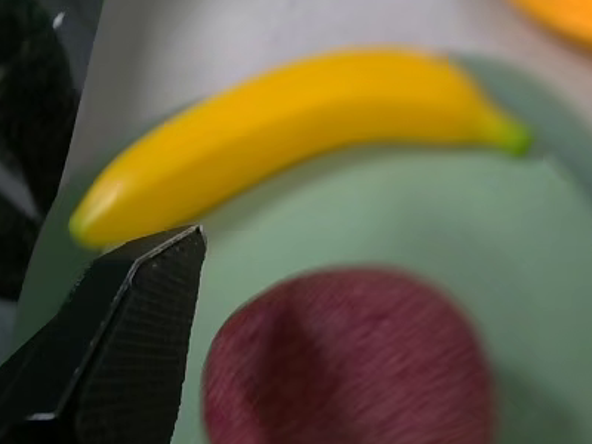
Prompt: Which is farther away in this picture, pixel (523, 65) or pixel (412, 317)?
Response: pixel (523, 65)

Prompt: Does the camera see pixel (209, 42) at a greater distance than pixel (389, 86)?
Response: Yep.

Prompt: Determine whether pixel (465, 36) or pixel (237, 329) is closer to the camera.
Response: pixel (237, 329)

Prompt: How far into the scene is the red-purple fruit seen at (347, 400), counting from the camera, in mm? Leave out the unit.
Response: 111

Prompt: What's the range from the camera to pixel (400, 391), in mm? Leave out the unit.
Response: 111

